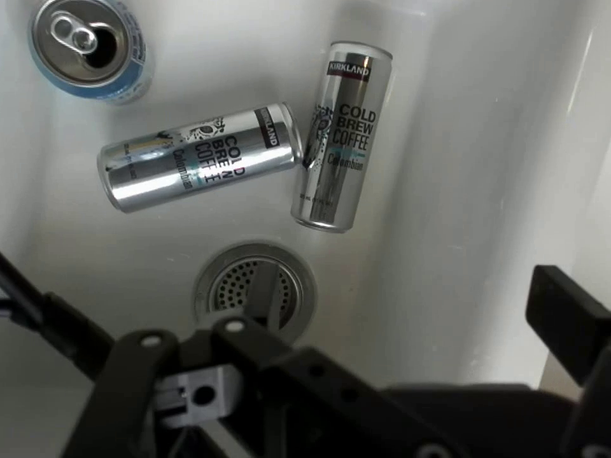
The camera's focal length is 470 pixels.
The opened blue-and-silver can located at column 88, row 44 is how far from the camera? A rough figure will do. 29 centimeters
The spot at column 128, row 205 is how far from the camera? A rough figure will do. 38 centimeters
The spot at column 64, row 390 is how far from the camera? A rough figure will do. 44 centimeters
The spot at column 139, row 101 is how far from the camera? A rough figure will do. 40 centimeters
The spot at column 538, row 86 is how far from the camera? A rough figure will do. 29 centimeters
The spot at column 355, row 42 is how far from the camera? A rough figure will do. 39 centimeters
